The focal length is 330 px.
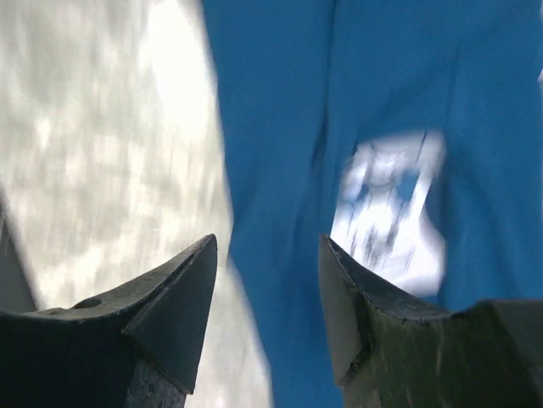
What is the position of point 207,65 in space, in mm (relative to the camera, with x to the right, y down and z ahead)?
(-50, -96, 234)

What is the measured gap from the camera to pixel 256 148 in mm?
238

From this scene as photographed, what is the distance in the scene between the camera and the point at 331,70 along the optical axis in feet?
0.737

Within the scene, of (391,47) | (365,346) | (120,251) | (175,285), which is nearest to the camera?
(365,346)

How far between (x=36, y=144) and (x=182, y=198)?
0.118 meters

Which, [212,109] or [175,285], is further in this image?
[212,109]

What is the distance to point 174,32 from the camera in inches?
9.03

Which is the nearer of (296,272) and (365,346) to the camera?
(365,346)

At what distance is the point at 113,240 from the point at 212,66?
0.155 m

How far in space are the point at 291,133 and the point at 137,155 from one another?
11.7 cm

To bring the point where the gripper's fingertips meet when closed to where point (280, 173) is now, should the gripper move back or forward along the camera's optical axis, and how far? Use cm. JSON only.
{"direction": "forward", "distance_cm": 9.0}

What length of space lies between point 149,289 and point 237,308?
0.197 metres

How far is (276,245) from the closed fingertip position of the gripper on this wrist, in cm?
10.4

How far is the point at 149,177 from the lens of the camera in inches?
9.93

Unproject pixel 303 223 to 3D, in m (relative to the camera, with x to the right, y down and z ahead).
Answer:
(0.018, 0.015, 0.246)

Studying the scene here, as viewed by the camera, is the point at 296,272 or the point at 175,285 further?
the point at 296,272

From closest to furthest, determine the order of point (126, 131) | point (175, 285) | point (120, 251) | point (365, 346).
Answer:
1. point (365, 346)
2. point (175, 285)
3. point (126, 131)
4. point (120, 251)

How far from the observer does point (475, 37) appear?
0.707ft

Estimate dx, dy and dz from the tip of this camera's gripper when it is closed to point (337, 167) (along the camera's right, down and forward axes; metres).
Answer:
(0.047, -0.043, 0.087)

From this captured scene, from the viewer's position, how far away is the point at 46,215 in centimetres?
26.2

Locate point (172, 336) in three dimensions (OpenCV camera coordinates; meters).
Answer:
(-0.028, 0.036, 0.088)

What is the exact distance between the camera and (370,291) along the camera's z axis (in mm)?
85

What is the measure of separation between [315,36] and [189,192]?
0.464 ft

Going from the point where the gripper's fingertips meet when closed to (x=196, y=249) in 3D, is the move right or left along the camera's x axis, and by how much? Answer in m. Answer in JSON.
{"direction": "left", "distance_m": 0.025}

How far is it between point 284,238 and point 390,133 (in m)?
0.105

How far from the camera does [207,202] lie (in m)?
0.255

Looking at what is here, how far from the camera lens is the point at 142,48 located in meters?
0.232
